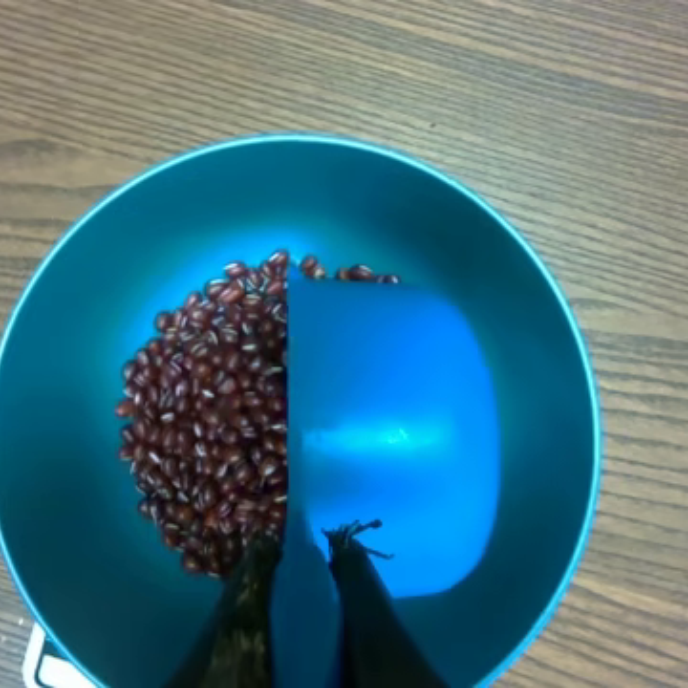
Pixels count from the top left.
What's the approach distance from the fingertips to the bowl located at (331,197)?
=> 12.8 centimetres
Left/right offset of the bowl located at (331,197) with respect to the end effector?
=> right: 0.2 centimetres
